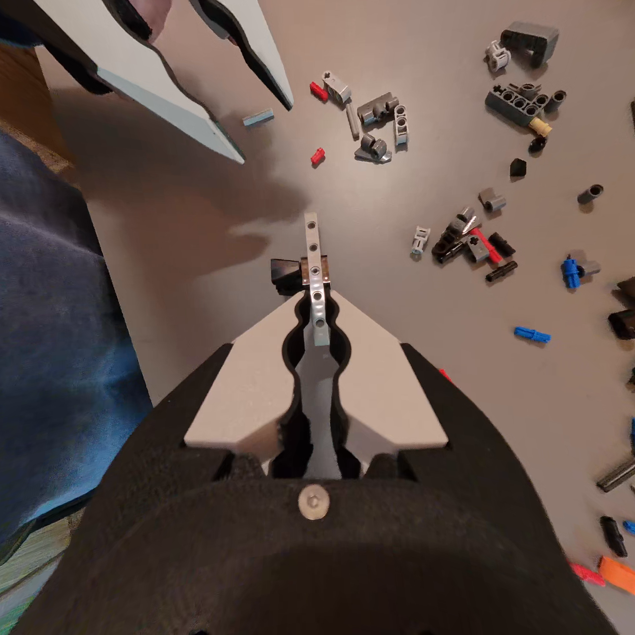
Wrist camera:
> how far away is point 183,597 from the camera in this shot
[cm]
3.9 centimetres
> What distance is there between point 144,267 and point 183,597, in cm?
21.2 centimetres
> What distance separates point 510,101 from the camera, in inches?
6.2 inches
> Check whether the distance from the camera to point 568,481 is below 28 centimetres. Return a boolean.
true
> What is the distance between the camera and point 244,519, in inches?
1.8 inches
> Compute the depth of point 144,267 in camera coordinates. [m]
0.201 metres
